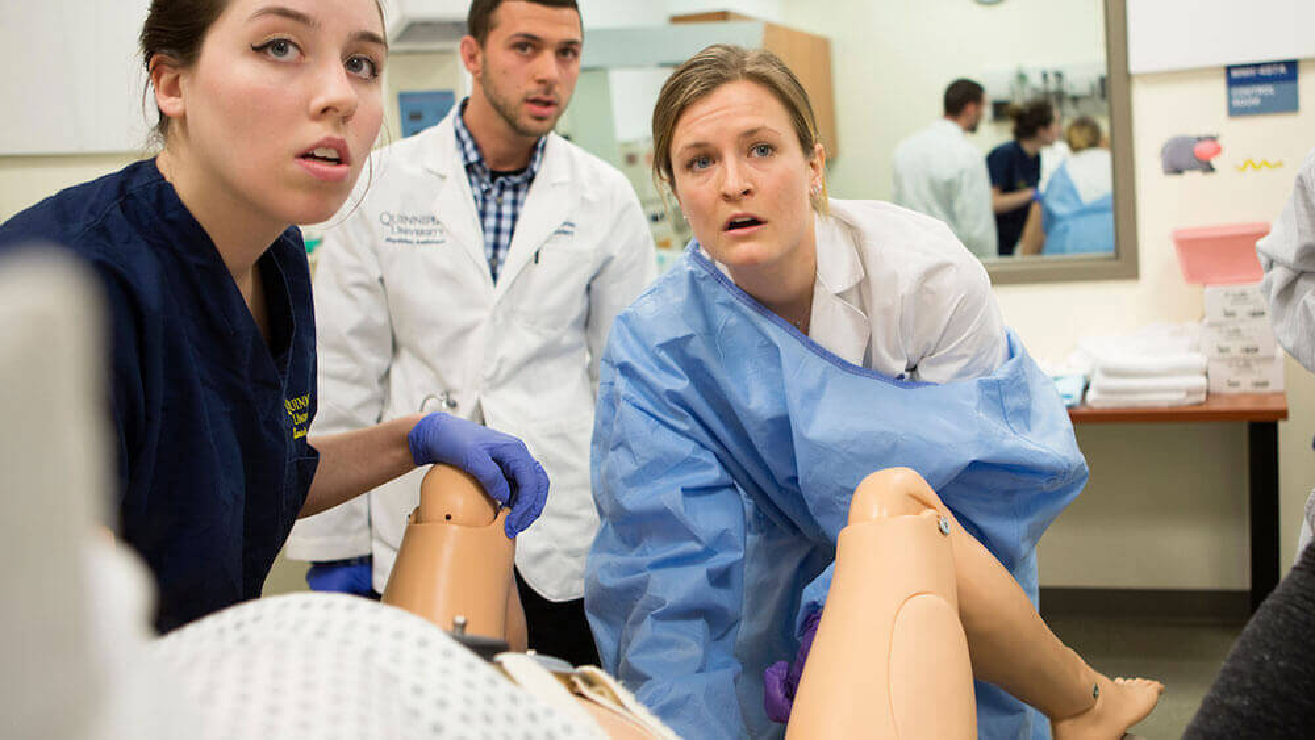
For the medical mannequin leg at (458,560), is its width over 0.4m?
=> No.
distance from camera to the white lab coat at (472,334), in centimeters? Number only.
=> 224.8
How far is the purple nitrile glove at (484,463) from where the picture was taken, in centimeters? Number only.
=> 155.3
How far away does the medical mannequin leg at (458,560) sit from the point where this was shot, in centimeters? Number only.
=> 148.1
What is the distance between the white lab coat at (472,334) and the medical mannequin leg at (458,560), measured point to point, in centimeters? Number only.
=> 80.3
